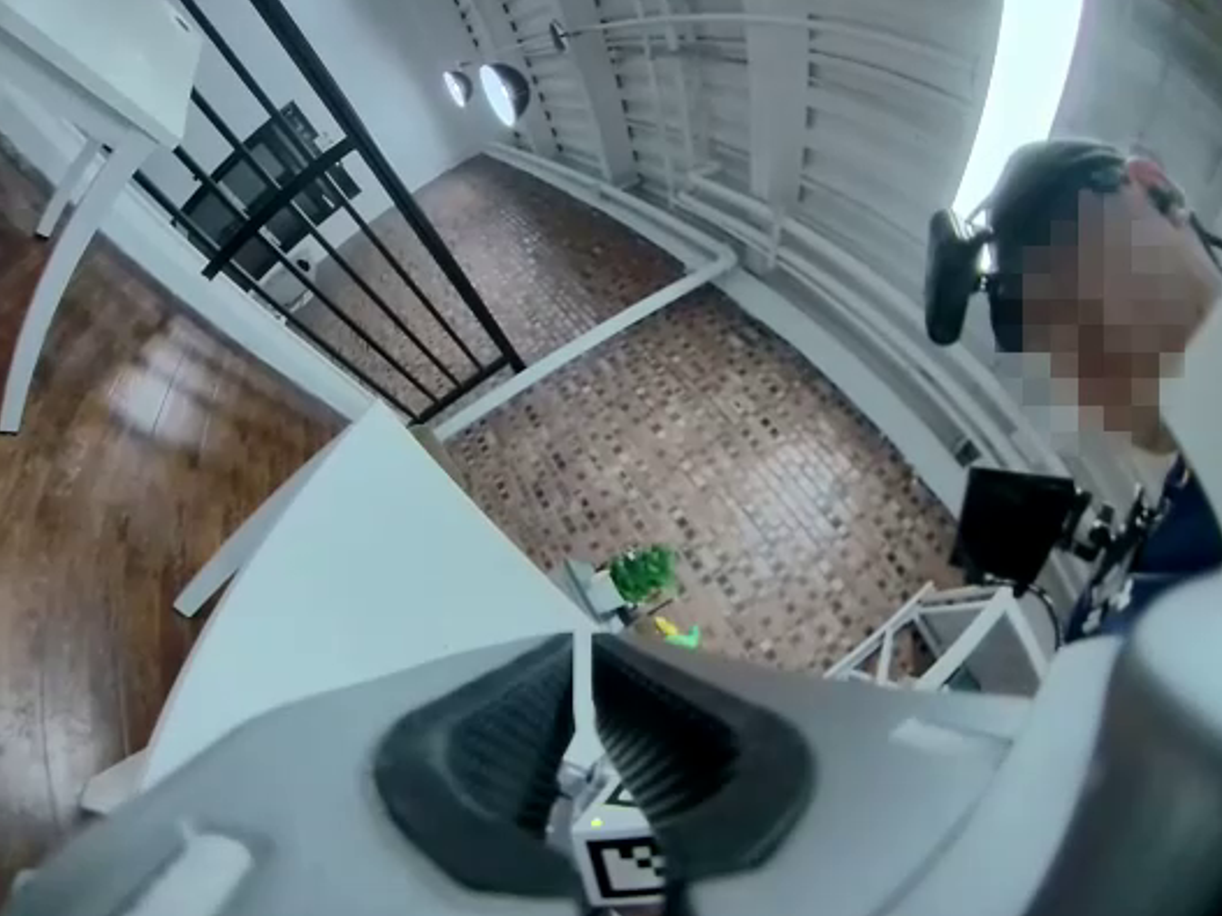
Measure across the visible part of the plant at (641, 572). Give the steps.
True size ~ 18.5 cm
Edges: (617, 585), (675, 556)
Size in the image = sqrt((675 - 617)**2 + (585 - 556)**2) = 65 px
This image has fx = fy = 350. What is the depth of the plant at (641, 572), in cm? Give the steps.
Depth = focal length * true size / size in the image = 350 * 18.5 / 65 = 99.6 cm
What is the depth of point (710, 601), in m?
1.40
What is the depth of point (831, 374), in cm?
160.4
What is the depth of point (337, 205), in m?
4.13
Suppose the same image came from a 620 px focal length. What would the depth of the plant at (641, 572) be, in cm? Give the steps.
Depth = focal length * true size / size in the image = 620 * 18.5 / 65 = 176.5 cm
